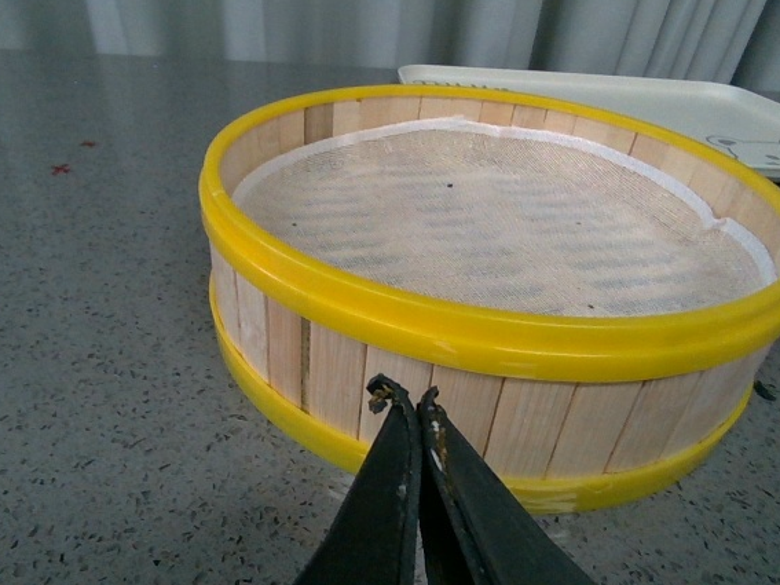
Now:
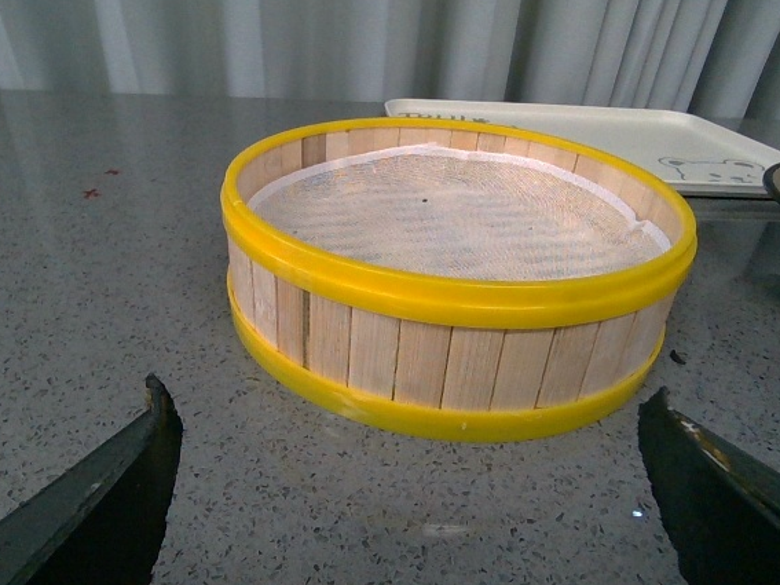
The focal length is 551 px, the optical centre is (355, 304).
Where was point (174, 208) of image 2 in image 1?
[155, 188]
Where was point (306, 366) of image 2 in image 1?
[304, 409]
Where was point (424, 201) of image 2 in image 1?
[449, 186]
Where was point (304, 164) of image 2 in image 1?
[307, 139]
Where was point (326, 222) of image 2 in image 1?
[332, 211]
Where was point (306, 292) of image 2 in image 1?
[305, 320]
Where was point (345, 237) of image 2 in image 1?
[355, 232]
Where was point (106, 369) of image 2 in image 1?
[53, 401]
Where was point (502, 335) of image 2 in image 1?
[573, 388]
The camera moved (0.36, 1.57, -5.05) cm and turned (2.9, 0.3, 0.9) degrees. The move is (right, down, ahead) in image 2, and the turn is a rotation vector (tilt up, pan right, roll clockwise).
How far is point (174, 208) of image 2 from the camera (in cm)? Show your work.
Same point in image 1: (155, 188)
Lens distortion: small
Corrected for the turn = (155, 188) rotated by (-2.9, -0.3, -0.9) degrees = (152, 220)
Disparity in x = 152 - 174 = -22 px
Pixels from centre = 152 - 355 = -203 px
Depth = (focal length * move right - pixels from centre * move ahead) / disparity = (551 * 0.36 - (-203) * (-5.05)) / (-22) = (198.36 - 1025.15) / (-22) = -826.79 / (-22) = 37.6 cm
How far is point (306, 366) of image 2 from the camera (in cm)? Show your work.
Same point in image 1: (304, 409)
Lens distortion: small
Corrected for the turn = (304, 409) rotated by (-2.9, -0.3, -0.9) degrees = (302, 439)
Disparity in y = 439 - 366 = 73 px
Pixels from centre = 439 - 304 = 135 px
Depth = (focal length * move down - pixels from centre * move ahead) / disparity = (551 * 1.57 - 135 * (-5.05)) / 73 = (865.07 - (-681.75)) / 73 = 1546.82 / 73 = 21.2 cm
